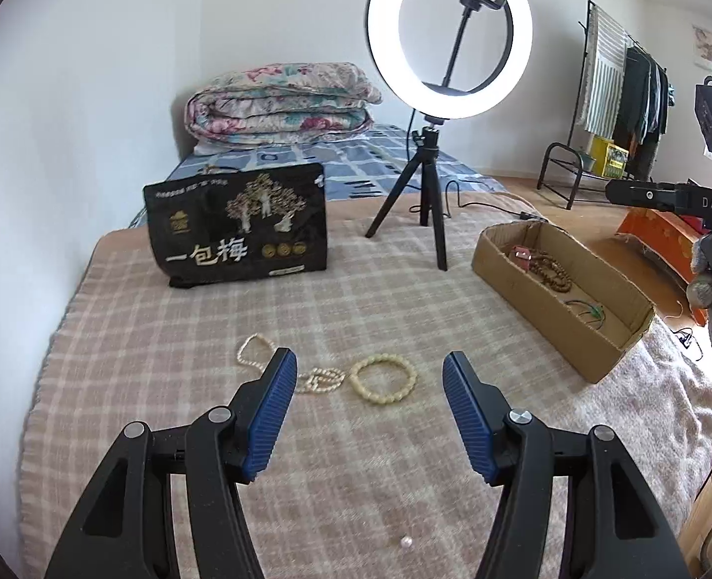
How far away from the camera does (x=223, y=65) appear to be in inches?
42.77

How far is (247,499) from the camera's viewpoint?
0.615 ft

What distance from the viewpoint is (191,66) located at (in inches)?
35.90

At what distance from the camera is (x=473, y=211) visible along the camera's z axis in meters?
0.597

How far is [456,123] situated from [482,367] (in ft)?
5.907

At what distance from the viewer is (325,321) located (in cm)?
34.5

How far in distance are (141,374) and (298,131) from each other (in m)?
1.024

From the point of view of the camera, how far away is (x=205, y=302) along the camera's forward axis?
14.00 inches

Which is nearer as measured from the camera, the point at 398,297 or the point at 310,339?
the point at 310,339

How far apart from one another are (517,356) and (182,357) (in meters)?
0.368

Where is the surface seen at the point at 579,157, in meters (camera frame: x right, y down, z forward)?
(1.392, -0.810, 1.399)

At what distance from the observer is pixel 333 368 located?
0.973 ft

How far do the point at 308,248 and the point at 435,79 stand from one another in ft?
5.341

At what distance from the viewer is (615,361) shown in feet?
0.756

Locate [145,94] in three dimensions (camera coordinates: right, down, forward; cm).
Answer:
(-59.0, -52.7, 56.3)

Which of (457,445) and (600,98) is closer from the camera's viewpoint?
(457,445)

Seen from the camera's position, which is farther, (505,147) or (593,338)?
(505,147)
